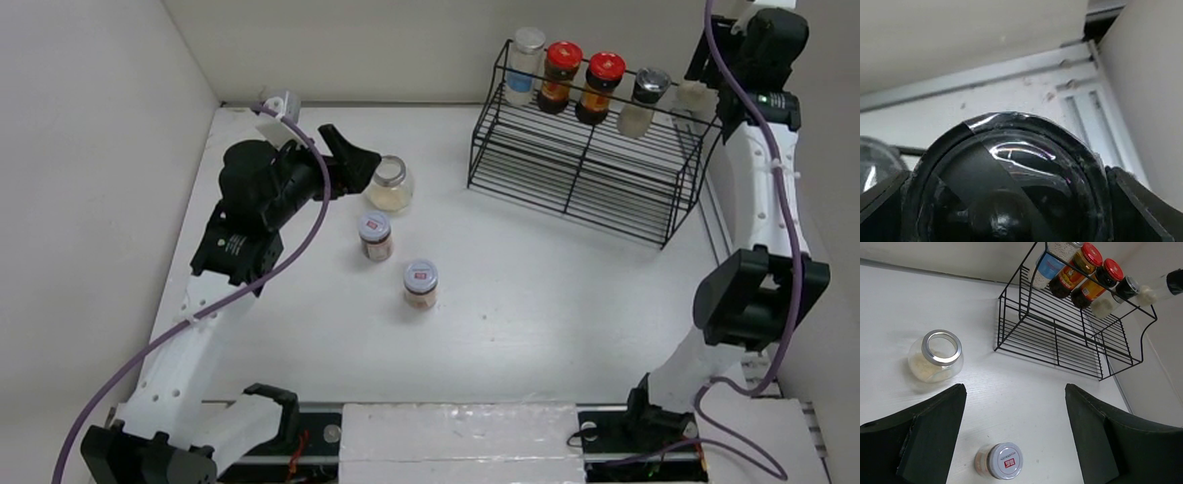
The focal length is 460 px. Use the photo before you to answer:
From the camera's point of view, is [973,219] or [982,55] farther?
[982,55]

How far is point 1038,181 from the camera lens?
5.02 inches

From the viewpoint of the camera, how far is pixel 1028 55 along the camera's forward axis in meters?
0.573

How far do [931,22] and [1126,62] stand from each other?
231 mm

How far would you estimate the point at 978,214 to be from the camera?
12.2 centimetres

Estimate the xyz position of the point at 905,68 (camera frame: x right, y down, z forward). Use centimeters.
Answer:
(-13.4, -6.1, 52.5)

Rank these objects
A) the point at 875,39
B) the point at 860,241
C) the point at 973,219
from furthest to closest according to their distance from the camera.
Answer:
1. the point at 875,39
2. the point at 973,219
3. the point at 860,241

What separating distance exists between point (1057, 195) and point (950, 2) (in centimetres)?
36.1

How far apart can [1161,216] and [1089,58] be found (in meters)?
0.496

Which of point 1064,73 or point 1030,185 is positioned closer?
point 1030,185

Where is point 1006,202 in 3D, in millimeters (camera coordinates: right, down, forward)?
(-4, 22, 122)

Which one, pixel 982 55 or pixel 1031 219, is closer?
pixel 1031 219

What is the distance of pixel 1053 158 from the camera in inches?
5.11

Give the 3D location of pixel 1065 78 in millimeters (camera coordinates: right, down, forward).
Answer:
(54, -53, 563)

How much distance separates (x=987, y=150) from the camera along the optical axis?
13.0 cm

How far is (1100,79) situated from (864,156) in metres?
0.397

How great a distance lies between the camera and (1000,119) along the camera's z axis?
13.4cm

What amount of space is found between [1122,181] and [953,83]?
0.443 meters

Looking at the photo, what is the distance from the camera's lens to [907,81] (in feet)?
1.804

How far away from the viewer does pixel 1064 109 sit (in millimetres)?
543

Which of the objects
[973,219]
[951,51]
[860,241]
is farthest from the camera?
[951,51]

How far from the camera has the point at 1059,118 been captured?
528mm

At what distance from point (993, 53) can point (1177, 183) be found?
0.845ft
